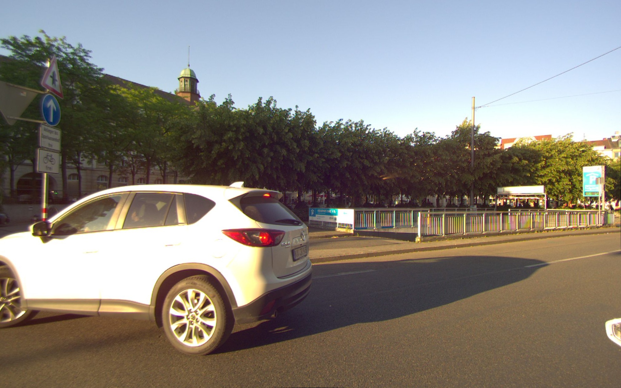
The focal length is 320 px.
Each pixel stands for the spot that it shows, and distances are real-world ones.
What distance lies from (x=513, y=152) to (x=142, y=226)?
34.2 meters

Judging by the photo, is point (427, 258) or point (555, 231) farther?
point (555, 231)

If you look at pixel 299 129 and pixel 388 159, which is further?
pixel 388 159

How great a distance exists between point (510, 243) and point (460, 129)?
20753 millimetres

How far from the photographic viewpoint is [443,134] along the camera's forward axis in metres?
31.1

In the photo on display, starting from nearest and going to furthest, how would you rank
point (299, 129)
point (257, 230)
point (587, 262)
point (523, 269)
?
point (257, 230) → point (523, 269) → point (587, 262) → point (299, 129)

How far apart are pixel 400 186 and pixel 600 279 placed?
81.6 ft

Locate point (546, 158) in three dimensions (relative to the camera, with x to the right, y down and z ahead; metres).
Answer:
(22.67, -3.52, 30.88)

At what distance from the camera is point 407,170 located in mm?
26873

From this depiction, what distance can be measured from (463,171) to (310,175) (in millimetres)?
15536

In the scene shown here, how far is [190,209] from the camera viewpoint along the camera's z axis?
10.9ft

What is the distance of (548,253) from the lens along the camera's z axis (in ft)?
31.1

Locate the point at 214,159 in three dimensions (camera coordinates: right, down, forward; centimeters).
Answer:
(-553, -198, 1793)

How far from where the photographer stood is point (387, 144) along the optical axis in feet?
88.1

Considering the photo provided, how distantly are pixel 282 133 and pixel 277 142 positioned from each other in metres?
0.62

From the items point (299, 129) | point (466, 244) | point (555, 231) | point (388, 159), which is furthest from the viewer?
point (388, 159)

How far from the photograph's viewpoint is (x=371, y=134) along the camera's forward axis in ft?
84.3

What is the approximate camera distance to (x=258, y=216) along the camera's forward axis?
3271mm

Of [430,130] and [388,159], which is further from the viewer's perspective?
[430,130]

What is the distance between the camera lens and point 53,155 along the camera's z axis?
653 cm

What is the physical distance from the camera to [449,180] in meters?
28.4

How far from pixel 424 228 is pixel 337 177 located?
1253cm

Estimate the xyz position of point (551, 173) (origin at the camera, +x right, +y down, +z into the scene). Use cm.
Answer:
(2356, -215, 3136)
